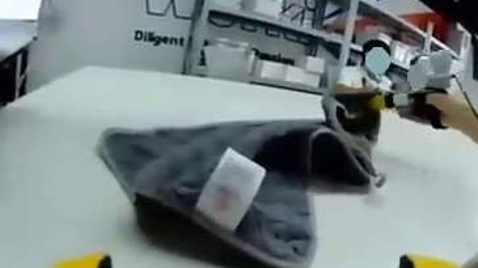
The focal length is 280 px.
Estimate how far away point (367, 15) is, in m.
3.274
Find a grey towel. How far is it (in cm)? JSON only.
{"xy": [164, 166], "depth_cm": 21.4}
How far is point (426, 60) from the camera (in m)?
0.461
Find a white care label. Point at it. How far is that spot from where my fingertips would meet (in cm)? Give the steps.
Where the fingertips would meet: at (261, 239), depth ≈ 12.4 cm
White care label: at (231, 188), depth ≈ 17.4 cm
Forward = object depth - fingertip depth = 17.4 - 12.4 = 5.0 cm
Right of the fingertips ≈ -2.1 cm
Down from the fingertips ≈ -1.5 cm
Straight-line distance = √(forward² + right² + down²) = √(5.0² + (-2.1)² + (-1.5)²) = 5.6 cm
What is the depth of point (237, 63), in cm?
188.2
